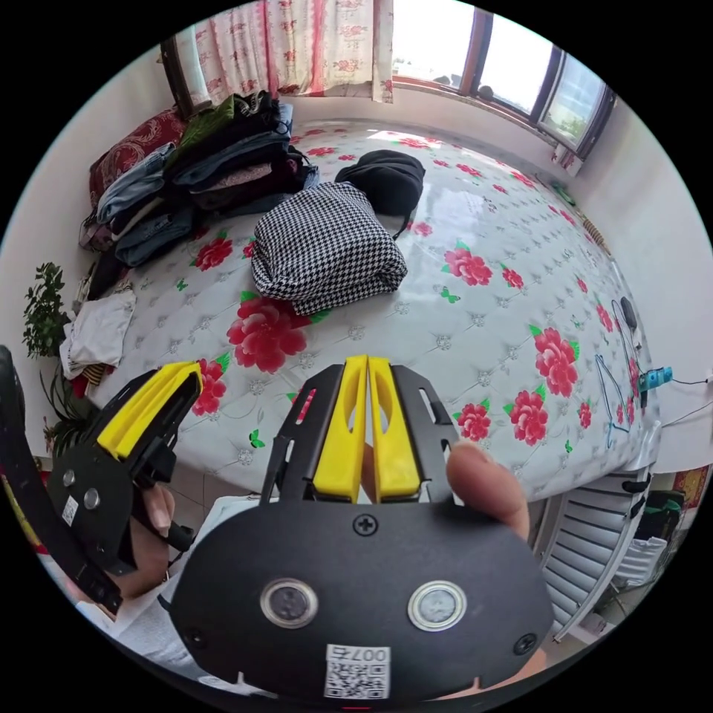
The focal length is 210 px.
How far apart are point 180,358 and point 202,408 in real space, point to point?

15.3 cm

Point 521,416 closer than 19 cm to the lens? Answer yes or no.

No

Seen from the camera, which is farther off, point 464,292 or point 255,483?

Point 464,292

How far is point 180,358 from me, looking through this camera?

41.1 cm

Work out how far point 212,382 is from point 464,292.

62.6 cm

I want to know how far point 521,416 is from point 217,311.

76.2 cm

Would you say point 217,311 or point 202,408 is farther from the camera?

Point 217,311

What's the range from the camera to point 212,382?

39.6 cm

